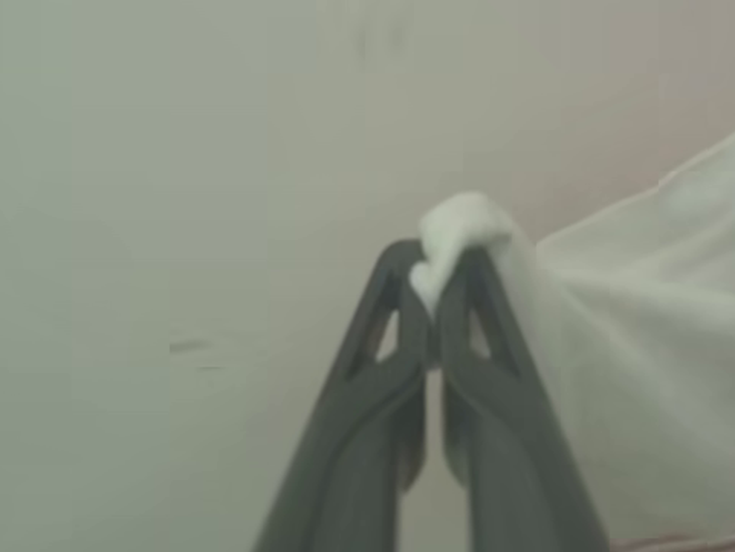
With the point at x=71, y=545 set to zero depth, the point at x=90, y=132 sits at -3.0 inches.
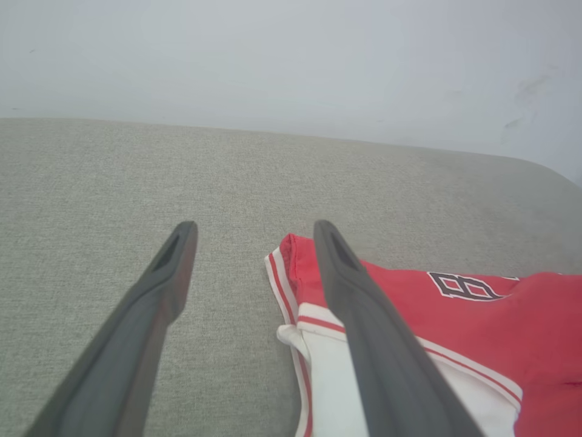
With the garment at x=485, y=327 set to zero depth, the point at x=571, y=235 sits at 6.4 inches.
